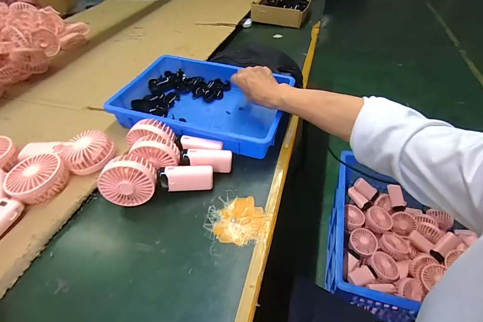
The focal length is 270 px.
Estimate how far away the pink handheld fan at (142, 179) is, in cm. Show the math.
Edge pixels: (97, 180), (213, 180)
Actual span ≈ 20.1 cm
Apparent span = 213 - 97 = 116 px
Depth = focal length × actual span / apparent span = 270 × 20.1 / 116 = 46.8 cm
